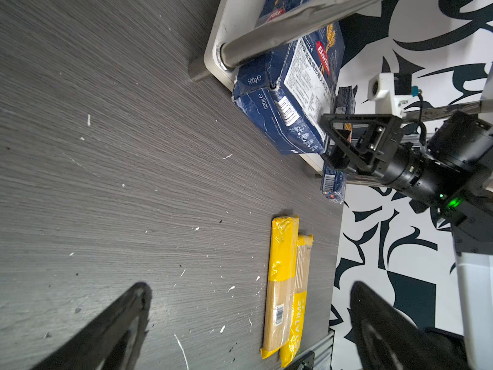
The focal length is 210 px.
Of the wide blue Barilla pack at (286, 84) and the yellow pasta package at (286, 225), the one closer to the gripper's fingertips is the wide blue Barilla pack.
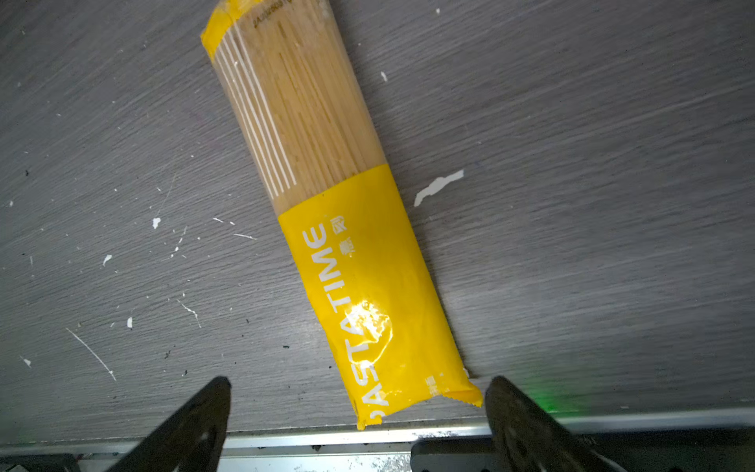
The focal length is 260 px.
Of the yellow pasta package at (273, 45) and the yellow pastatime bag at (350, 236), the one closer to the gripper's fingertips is the yellow pastatime bag.
